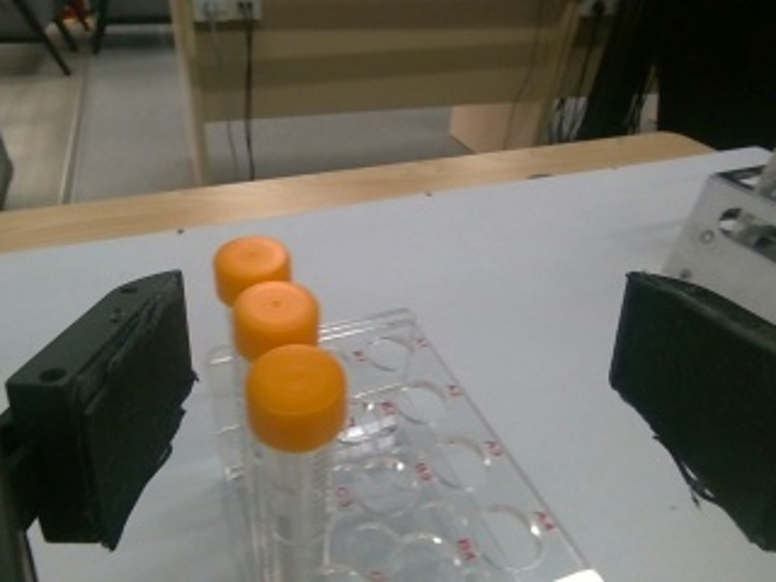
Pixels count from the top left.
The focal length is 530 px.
the orange cap near (294, 379) to the orange-capped tube near (277, 306) dist (millimeters):
24
the orange cap near (294, 379) grasp width (millimeters):
20
camera range to the orange cap near (294, 379) (millimeters):
106
